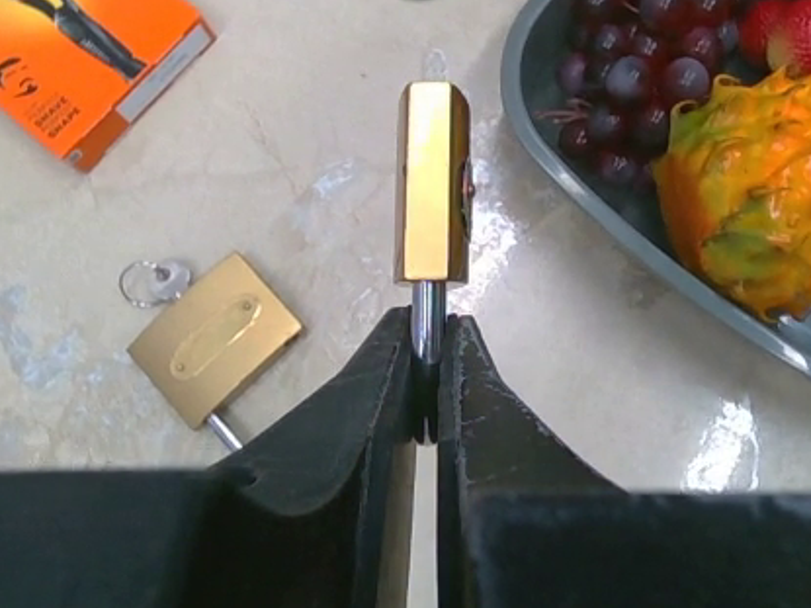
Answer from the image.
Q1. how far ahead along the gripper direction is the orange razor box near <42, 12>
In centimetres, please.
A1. 25.0 centimetres

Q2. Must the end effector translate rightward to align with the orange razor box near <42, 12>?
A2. Nope

